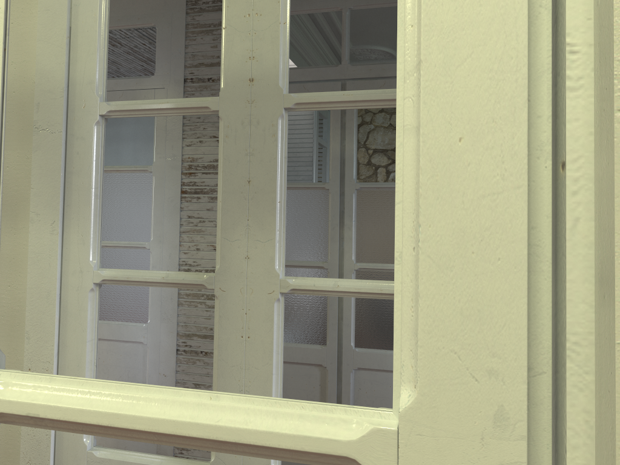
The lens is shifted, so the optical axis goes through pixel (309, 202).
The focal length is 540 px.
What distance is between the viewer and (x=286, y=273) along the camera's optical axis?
2.84 m

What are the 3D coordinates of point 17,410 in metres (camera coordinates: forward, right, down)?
(0.41, -0.22, 0.16)

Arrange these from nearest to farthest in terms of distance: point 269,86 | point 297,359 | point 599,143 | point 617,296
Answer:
point 617,296
point 599,143
point 269,86
point 297,359

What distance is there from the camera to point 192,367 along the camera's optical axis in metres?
2.94

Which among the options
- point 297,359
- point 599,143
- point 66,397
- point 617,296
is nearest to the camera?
point 617,296

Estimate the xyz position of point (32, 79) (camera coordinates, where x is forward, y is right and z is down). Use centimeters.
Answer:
(145, -75, -34)

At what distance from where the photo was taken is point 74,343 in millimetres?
1387

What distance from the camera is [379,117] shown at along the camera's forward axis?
275cm

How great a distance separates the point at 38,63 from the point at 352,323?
188cm

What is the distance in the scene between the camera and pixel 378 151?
9.00 ft

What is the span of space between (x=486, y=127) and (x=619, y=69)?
0.08m

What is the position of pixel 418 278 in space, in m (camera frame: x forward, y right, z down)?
(0.34, 0.07, 0.05)

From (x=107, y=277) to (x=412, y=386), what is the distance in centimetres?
118

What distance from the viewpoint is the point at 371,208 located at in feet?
8.99

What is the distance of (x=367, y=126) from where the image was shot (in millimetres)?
2764

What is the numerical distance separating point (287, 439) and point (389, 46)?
262 centimetres

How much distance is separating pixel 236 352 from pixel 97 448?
1.55 feet

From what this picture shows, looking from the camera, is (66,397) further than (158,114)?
No

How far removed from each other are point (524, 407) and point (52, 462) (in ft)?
4.71

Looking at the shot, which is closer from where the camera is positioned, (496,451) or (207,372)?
(496,451)

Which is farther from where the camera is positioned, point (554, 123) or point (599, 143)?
point (554, 123)

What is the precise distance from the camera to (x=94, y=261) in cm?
139

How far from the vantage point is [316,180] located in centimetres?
282
